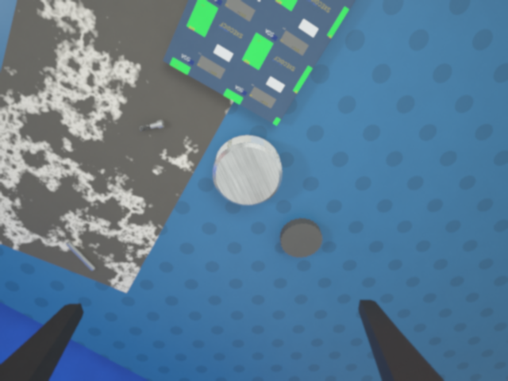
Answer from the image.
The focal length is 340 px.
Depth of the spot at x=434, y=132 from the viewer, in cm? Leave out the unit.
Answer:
41.9
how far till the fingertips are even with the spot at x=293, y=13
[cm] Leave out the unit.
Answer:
31.5
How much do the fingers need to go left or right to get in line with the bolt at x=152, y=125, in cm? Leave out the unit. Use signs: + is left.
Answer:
+11.0
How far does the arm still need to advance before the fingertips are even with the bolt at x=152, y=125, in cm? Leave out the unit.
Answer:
32.4
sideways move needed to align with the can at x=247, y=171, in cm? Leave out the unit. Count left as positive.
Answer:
-0.3
